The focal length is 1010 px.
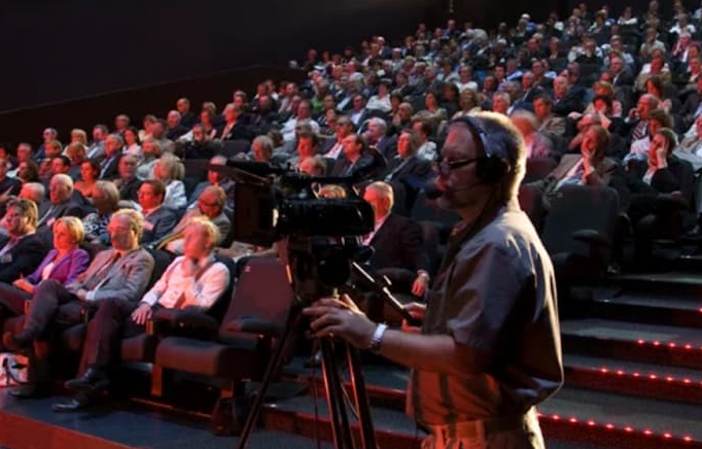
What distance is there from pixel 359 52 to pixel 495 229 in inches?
567

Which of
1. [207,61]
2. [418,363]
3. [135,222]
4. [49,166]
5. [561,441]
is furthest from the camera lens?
[207,61]

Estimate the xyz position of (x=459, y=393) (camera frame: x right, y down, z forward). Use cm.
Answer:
(19, 29, 175)

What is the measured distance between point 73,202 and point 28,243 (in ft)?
4.33

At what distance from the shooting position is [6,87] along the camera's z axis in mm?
11859

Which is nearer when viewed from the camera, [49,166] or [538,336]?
[538,336]

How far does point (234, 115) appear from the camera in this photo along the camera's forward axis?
10.7m

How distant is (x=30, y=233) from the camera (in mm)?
6033

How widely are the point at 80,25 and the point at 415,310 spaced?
1139cm

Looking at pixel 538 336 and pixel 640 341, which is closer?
pixel 538 336

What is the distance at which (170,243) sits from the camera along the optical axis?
18.6 feet

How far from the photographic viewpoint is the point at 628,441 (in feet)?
11.5

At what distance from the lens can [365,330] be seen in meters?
1.67

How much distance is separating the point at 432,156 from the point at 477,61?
550 centimetres

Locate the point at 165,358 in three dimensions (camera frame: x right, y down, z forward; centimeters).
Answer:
(-81, 58, 440)

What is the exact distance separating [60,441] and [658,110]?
159 inches

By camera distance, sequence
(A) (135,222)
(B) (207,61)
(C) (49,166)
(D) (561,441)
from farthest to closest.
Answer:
1. (B) (207,61)
2. (C) (49,166)
3. (A) (135,222)
4. (D) (561,441)

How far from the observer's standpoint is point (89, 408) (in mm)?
4674

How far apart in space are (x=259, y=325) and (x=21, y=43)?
29.4 feet

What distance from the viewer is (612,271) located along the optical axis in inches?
213

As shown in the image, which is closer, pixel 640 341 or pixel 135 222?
pixel 640 341

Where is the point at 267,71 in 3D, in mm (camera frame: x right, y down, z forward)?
(-1212, -2209, 14522)

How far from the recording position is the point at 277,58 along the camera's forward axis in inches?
591
